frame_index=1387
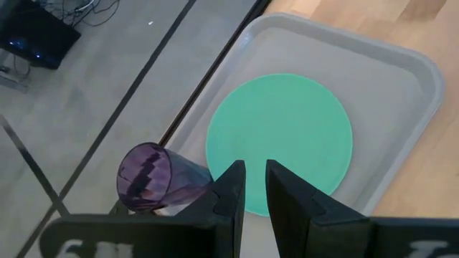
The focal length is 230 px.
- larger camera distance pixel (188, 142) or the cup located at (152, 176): pixel (188, 142)
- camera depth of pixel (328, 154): 373 mm
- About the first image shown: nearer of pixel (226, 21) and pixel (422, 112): pixel (422, 112)
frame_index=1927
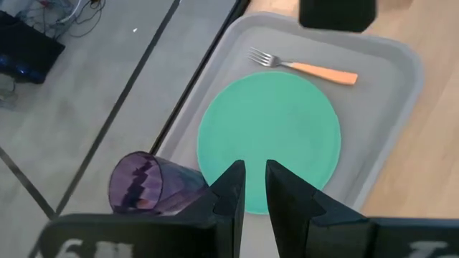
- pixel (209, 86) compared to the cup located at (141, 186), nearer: the cup located at (141, 186)
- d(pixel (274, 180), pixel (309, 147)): 317 mm
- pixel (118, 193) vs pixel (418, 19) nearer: pixel (118, 193)
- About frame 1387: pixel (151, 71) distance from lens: 1857 mm
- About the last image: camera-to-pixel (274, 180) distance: 88 mm
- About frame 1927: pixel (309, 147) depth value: 384 mm
